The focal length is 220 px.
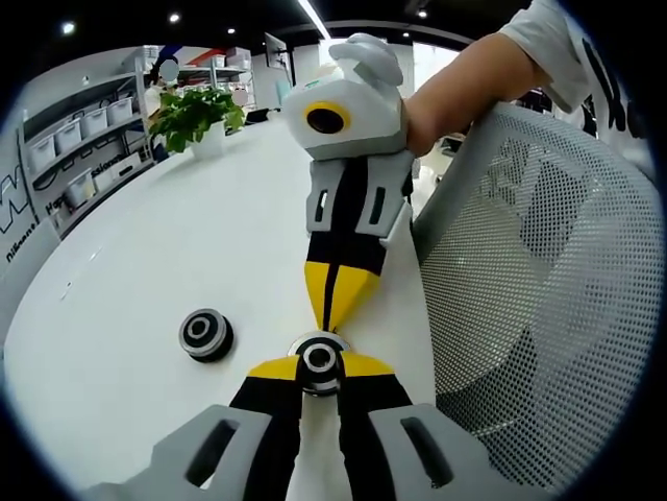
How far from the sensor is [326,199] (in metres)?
0.158

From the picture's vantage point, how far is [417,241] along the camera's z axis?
25.7 cm

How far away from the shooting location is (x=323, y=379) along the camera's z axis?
0.116 m

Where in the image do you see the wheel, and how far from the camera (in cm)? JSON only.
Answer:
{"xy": [319, 360], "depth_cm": 12.7}

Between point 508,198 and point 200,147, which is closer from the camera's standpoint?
point 508,198

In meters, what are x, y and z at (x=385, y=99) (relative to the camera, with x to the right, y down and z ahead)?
(0.029, -0.082, 0.094)

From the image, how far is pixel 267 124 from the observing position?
48.32 inches

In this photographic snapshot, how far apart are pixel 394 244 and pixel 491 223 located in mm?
107

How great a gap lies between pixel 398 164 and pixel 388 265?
0.105 meters

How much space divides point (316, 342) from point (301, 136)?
0.131 metres

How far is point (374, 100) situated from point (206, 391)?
0.212 metres

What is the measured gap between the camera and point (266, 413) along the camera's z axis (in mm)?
56

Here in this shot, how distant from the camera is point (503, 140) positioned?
5.70 inches

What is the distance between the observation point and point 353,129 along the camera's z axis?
0.112m

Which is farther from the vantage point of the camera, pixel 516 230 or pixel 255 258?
pixel 255 258

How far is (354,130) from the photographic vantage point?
0.113 m

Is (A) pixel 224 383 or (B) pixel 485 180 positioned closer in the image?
(A) pixel 224 383

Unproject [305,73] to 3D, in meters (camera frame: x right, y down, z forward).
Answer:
(-0.543, -4.037, 3.680)
